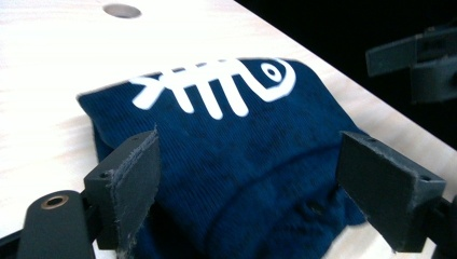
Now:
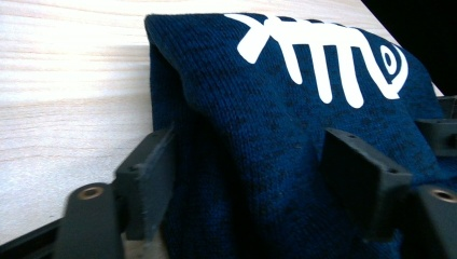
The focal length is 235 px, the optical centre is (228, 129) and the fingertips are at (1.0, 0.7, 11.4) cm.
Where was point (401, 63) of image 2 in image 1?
[286, 70]
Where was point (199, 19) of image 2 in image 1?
[110, 90]
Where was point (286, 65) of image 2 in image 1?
[178, 103]
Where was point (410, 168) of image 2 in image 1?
[290, 147]
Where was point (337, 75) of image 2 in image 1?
[224, 97]
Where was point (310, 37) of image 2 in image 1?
[197, 78]
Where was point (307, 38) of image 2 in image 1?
[194, 80]
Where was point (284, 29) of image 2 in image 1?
[175, 79]
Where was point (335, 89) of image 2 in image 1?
[223, 107]
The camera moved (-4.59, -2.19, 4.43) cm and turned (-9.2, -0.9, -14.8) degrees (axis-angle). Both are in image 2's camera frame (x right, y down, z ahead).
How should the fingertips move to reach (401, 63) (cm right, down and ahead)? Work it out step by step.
In image 1: (286, 70)
Lens distortion: small
With the camera's turn undone = (286, 70) rotated by (9.2, 0.9, 14.8) degrees = (312, 47)
Disparity in x = 312 - 401 = -89 px
Pixels from centre = 312 - 228 = 84 px
Depth = (focal length * move right - pixels from centre * move ahead) / disparity = (235 * (-4.59) - 84 * 4.43) / (-89) = (-1078.65 - 372.12) / (-89) = -1450.77 / (-89) = 16.3 cm
Right of the camera ~ 12.1 cm
Down from the camera ~ -4.7 cm
From the fingertips = (right, down, depth) - fingertips = (12.1, -4.7, 16.3) - (1.0, 0.7, 11.4) = (11.1, -5.4, 4.9) cm
Between the fingers? no
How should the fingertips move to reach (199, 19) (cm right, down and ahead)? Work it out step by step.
In image 1: (110, 90)
Lens distortion: small
With the camera's turn undone = (110, 90) rotated by (9.2, 0.9, 14.8) degrees = (128, 20)
Disparity in x = 128 - 199 = -71 px
Pixels from centre = 128 - 228 = -100 px
Depth = (focal length * move right - pixels from centre * move ahead) / disparity = (235 * (-4.59) - (-100) * 4.43) / (-71) = (-1078.65 - (-443)) / (-71) = -635.65 / (-71) = 9.0 cm
Right of the camera = (x - centre x) * depth / focal length = (199 - 228) * 9.0 / 235 = -1.1 cm
Down from the camera = (y - centre y) * depth / focal length = (19 - 129) * 9.0 / 235 = -4.2 cm
From the fingertips = (right, down, depth) - fingertips = (-1.1, -4.2, 9.0) - (1.0, 0.7, 11.4) = (-2.1, -4.9, -2.4) cm
Between the fingers? no
